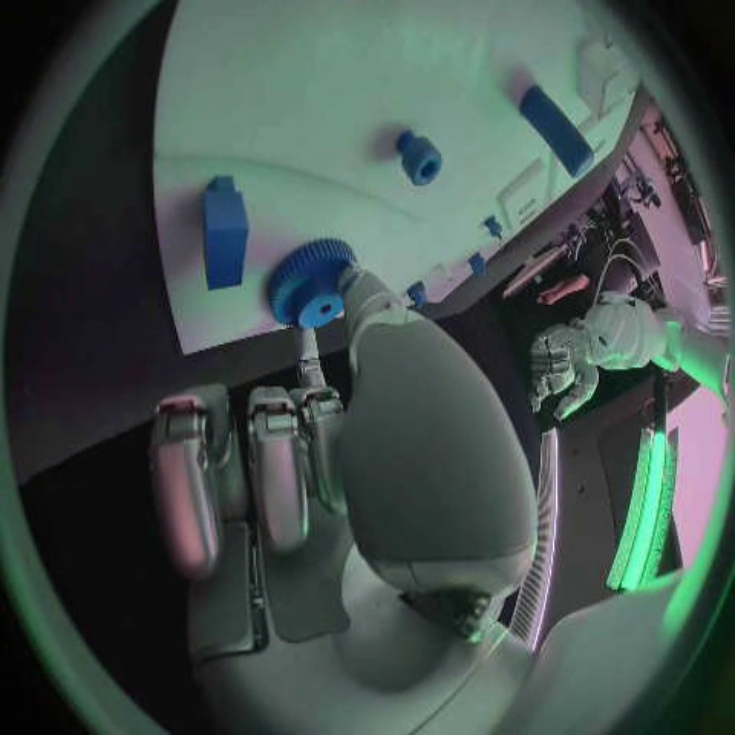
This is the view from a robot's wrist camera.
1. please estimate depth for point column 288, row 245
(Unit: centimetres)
9.1 centimetres.
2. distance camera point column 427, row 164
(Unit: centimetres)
6.0 centimetres.
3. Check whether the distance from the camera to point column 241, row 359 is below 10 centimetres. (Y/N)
N.
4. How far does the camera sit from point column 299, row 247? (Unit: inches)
3.8 inches.
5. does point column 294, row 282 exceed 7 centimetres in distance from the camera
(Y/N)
Y.
